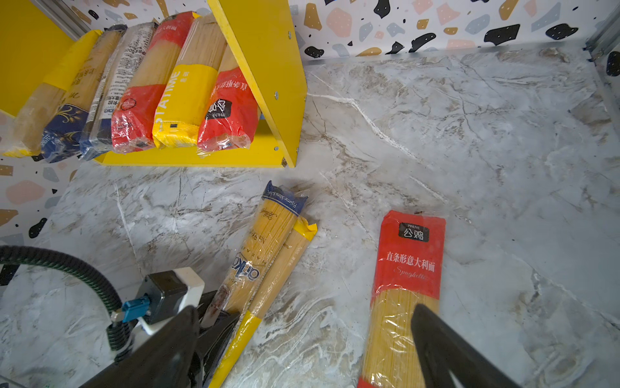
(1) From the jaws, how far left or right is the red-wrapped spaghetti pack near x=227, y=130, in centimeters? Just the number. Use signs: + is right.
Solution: -9.5
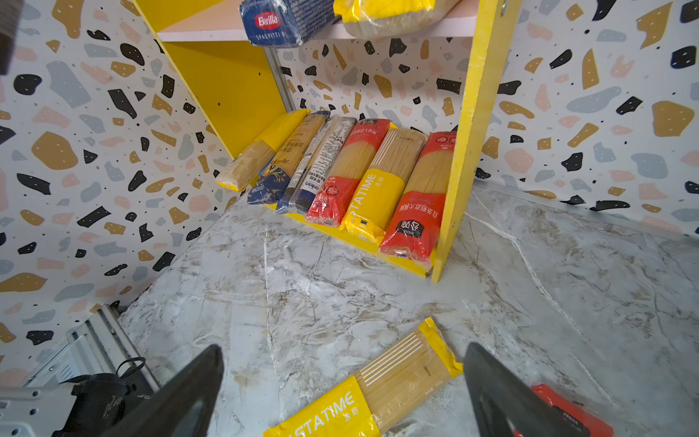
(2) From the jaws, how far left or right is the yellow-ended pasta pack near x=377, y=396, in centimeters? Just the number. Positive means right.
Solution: +5.3
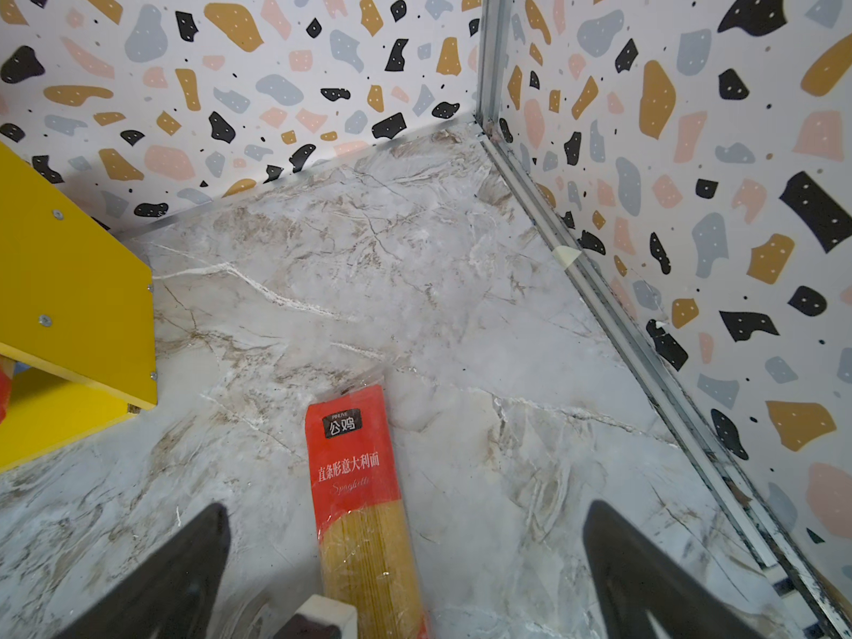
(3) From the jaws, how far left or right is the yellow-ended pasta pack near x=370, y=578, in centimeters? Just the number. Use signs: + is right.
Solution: -2.9
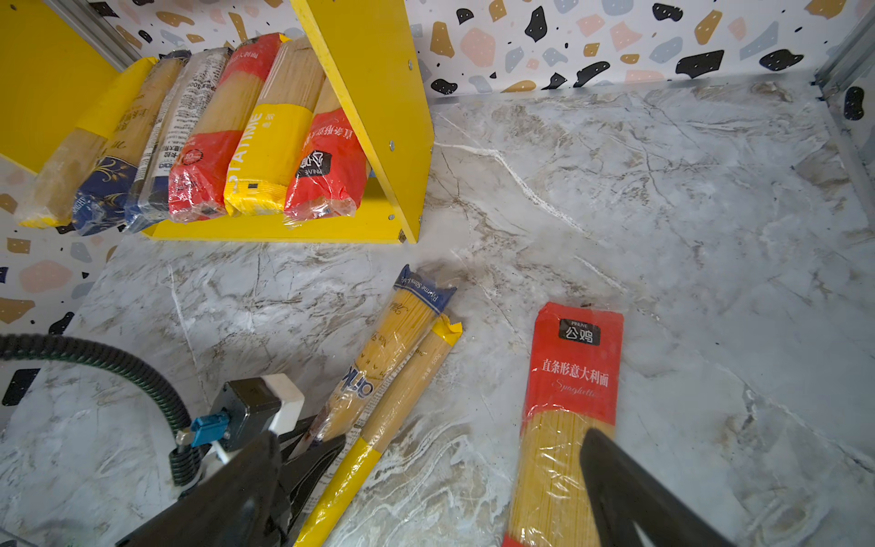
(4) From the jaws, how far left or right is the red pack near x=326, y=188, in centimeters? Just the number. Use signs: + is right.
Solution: -9.3
